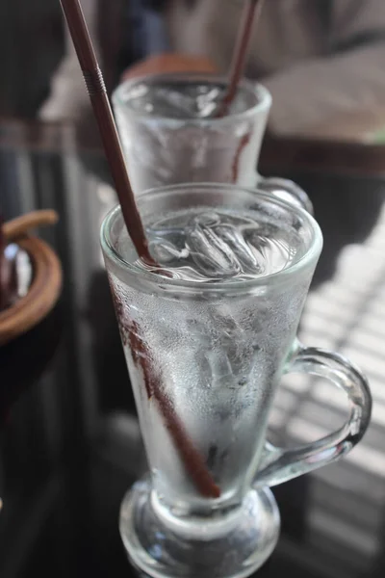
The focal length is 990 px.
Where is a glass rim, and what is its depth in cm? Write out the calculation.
Position in the image: (225, 283)
Edges: (102, 245), (321, 247)
Size in the image = √((321 − 102)² + (247 − 245)²) = 219 px
Actual size ≈ 7.2 cm
Depth = focal length × actual size / size in the image = 990 × 7.2 / 219 = 32.5 cm
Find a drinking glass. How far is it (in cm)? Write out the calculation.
Position in the image: (193, 137)
Edges: (116, 116), (305, 195)
Size in the image = √((305 − 116)² + (195 − 116)²) = 205 px
Actual size ≈ 10.3 cm
Depth = focal length × actual size / size in the image = 990 × 10.3 / 205 = 49.7 cm
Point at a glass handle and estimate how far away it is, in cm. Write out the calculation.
Position in the image: (332, 442)
Edges: (275, 485), (350, 363)
Size in the image = √((350 − 275)² + (485 − 363)²) = 143 px
Actual size ≈ 5.3 cm
Depth = focal length × actual size / size in the image = 990 × 5.3 / 143 = 36.7 cm
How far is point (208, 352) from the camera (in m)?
0.338
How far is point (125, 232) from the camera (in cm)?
35.7
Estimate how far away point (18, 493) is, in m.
0.412
